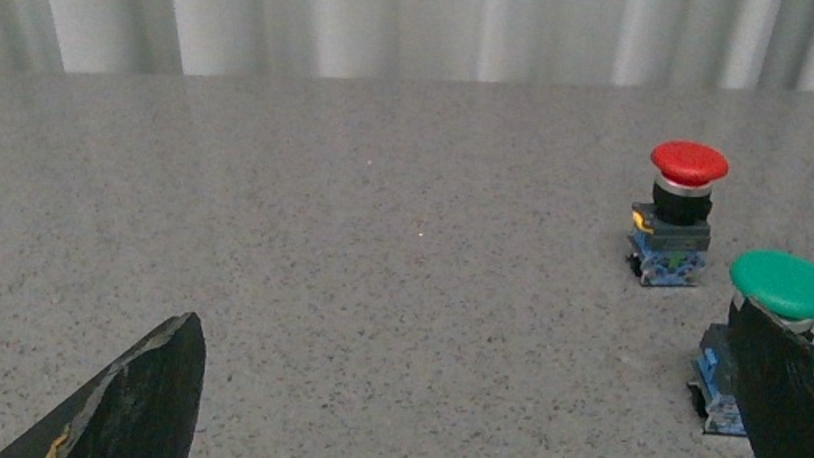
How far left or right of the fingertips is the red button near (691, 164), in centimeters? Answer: Should be 14.2 centimeters right.
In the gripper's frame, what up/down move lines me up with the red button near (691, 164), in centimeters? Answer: Move the gripper 8.4 centimeters down.
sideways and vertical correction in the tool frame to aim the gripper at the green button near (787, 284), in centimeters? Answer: Move 14.2 centimeters right and 8.7 centimeters down.
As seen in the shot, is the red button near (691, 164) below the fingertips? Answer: No.
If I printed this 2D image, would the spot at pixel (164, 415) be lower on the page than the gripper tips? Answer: Yes.
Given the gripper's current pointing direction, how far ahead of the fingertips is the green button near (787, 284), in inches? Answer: That'd be 4.6 inches.
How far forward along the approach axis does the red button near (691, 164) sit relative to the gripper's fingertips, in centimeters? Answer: 21.2 centimeters.
